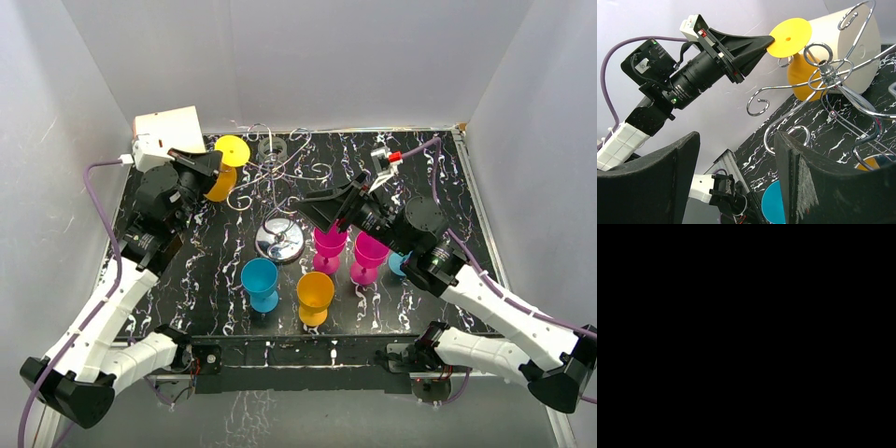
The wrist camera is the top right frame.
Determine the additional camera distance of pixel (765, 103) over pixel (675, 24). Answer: 20.9 cm.
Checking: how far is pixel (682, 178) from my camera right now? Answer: 10.4 cm.
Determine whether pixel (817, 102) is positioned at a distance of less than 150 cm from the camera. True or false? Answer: True.
